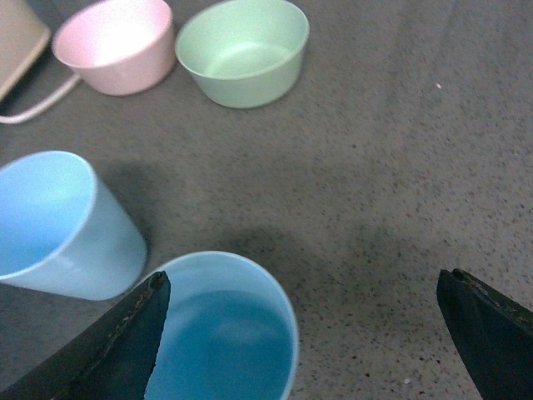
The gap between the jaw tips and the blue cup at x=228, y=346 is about 128 millimetres.
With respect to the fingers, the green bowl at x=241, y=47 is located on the left.
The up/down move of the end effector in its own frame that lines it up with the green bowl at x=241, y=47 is 37 millimetres up.
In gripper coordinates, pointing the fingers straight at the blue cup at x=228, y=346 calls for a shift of 32 millimetres left and 110 millimetres down.
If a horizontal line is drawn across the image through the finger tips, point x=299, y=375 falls below it.
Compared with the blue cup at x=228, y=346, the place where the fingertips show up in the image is higher.
